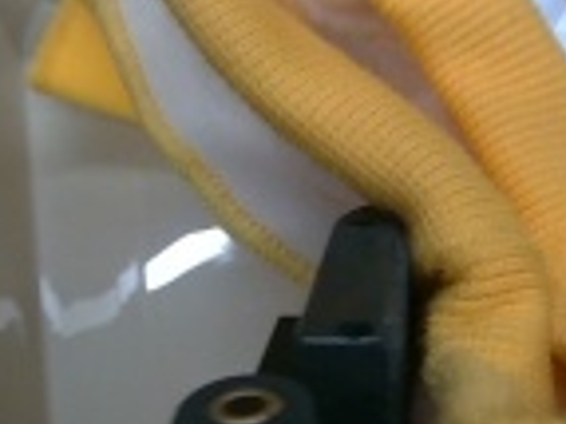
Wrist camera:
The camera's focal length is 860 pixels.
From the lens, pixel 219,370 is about 0.178 m away.
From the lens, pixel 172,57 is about 0.117 m away.
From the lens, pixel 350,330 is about 0.078 m away.
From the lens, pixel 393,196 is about 0.094 m away.
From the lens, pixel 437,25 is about 0.096 m away.
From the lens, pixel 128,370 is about 0.180 m away.
